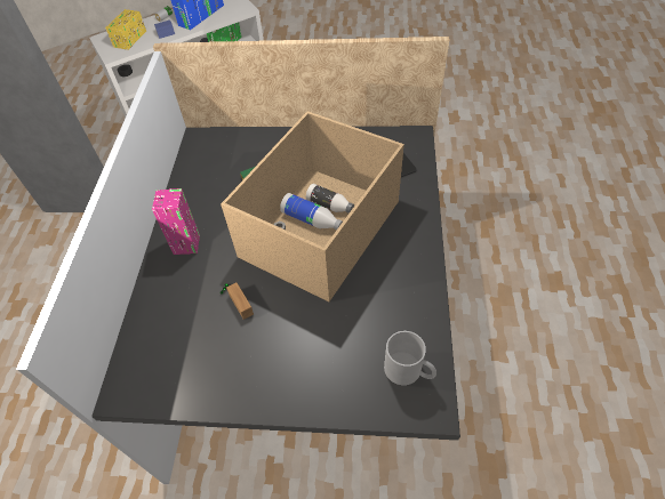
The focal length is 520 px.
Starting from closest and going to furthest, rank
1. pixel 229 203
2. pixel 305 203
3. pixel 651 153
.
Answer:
pixel 229 203
pixel 305 203
pixel 651 153

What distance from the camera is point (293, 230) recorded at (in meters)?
1.490

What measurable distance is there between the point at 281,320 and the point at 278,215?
356 mm

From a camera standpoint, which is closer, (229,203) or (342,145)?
(229,203)

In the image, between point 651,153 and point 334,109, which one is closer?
point 334,109

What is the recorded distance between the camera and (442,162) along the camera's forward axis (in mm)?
2525

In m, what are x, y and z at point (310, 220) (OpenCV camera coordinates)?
(-0.064, -0.081, 1.459)

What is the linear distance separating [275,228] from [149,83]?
0.643 metres

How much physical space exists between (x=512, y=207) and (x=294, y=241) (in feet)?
4.739

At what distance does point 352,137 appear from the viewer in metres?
1.440

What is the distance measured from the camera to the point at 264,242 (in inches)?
50.86

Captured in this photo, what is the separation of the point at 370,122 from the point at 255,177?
56.6 cm

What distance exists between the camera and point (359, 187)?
1580 millimetres

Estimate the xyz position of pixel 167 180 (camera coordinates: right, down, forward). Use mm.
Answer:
(-525, -218, 1627)

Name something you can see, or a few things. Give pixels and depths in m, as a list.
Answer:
- block (240,300): 1.308 m
- bottle (328,199): 1.492 m
- box (176,220): 1.341 m
- mug (406,353): 1.241 m

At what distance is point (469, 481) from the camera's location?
1.643 m

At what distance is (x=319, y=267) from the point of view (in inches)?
48.68

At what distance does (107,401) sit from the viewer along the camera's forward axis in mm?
1194
